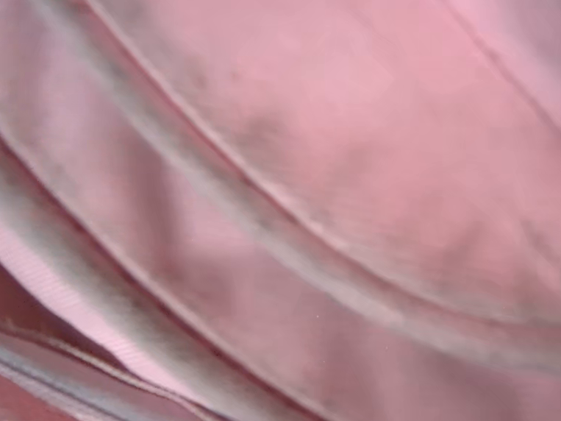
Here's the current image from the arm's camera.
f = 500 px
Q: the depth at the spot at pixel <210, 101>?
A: Around 6.9 cm.
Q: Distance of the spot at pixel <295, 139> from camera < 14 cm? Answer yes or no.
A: Yes.
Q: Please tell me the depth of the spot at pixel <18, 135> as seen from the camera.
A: Around 8.0 cm.
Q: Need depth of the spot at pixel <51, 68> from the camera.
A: Around 7.8 cm.
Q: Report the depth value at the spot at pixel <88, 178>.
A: Around 7.7 cm.
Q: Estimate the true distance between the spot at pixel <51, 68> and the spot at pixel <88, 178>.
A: Around 1.4 cm.
